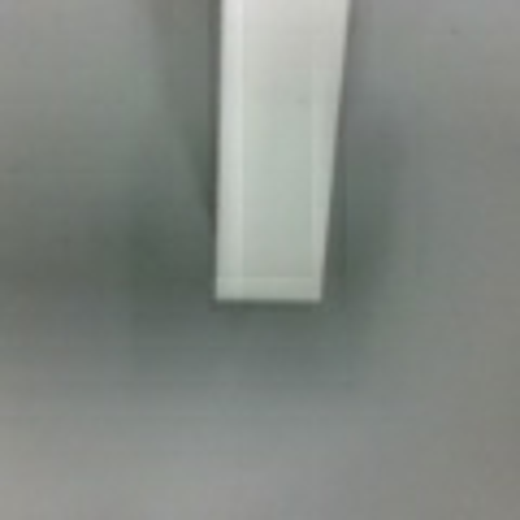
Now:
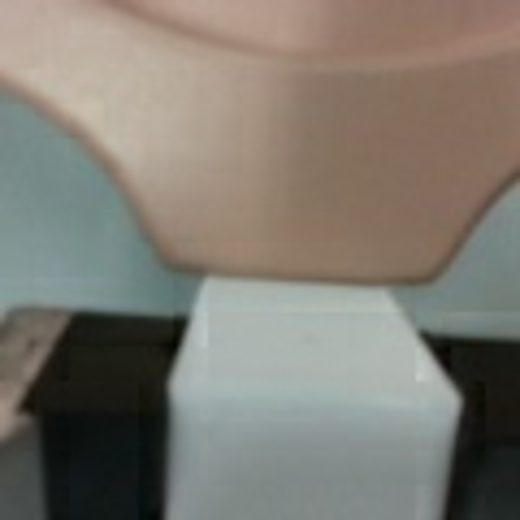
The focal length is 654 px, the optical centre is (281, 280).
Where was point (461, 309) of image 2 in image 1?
out of view
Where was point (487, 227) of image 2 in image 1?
out of view
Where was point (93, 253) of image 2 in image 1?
out of view
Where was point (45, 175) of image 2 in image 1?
out of view
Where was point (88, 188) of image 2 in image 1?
out of view
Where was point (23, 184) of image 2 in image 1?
out of view
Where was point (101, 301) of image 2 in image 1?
out of view
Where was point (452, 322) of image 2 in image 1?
out of view
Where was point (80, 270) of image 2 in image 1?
out of view
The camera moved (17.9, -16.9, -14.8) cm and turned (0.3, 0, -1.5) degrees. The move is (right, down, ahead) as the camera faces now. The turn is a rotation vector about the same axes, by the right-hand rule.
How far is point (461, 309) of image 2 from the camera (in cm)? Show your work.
Same point in image 1: out of view, so can't triangulate
Depth ≈ 27.0 cm
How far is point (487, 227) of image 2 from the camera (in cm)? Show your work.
Same point in image 1: out of view, so can't triangulate
Depth ≈ 26.0 cm
